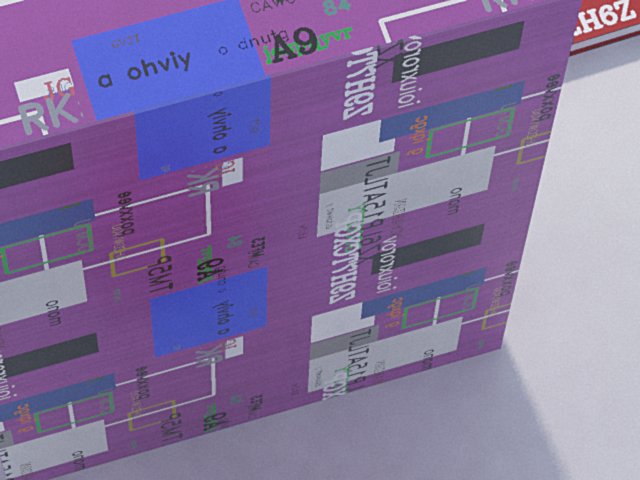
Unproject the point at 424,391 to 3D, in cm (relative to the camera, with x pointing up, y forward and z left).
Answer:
(-6.3, 105.7, -4.3)

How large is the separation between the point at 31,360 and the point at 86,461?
0.117m

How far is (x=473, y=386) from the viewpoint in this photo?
1.058 m

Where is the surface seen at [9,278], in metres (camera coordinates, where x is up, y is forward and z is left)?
(-0.013, 0.856, 0.104)

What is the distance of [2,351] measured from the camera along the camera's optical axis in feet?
2.978

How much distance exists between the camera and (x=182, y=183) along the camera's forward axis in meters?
0.834

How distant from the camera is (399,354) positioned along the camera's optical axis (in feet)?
3.391

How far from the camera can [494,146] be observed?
0.884 metres

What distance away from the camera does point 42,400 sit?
95.9cm

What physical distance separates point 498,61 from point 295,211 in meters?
0.098

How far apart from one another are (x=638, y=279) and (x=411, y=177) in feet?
0.736

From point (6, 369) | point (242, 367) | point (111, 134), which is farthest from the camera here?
point (242, 367)

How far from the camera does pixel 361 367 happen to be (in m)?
1.033

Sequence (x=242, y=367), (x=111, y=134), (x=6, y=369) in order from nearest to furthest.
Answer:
(x=111, y=134) < (x=6, y=369) < (x=242, y=367)

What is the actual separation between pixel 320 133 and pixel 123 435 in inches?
9.06

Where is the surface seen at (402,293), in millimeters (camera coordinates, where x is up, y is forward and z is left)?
(-21, 977, -32)

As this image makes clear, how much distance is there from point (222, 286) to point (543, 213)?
0.724ft

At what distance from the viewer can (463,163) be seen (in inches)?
34.98

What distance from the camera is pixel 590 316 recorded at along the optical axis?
3.520ft

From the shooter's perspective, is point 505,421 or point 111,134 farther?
point 505,421

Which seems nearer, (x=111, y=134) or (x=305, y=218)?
(x=111, y=134)

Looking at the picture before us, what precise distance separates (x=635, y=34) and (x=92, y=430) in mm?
311
